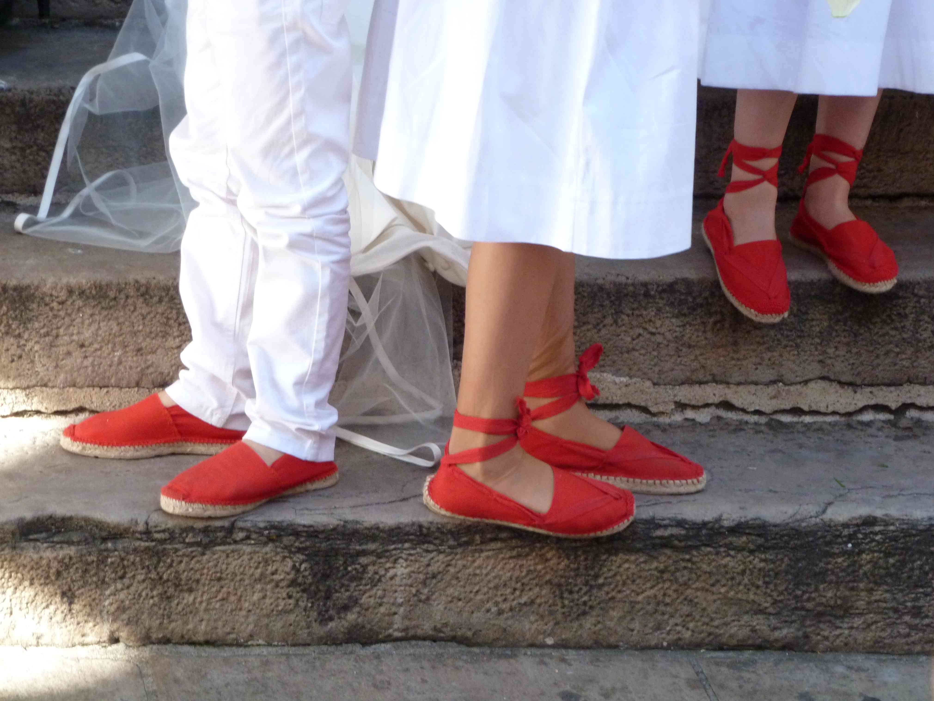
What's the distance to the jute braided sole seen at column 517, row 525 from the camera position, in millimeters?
1581 mm
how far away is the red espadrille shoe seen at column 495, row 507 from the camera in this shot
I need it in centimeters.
156.6 cm
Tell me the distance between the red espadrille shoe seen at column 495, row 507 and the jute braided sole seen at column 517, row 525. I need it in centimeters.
3.6 cm
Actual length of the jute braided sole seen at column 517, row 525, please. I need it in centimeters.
23.8 cm
